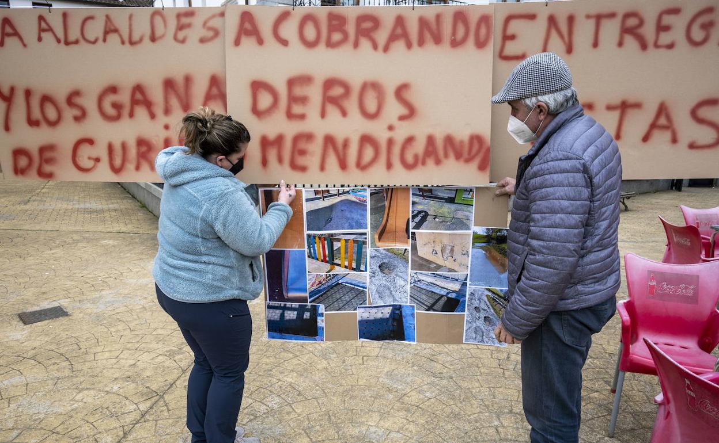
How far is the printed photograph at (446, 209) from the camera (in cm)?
275.0
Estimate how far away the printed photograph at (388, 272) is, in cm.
291.0
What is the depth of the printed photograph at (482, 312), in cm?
291.8
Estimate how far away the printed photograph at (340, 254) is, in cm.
287.9
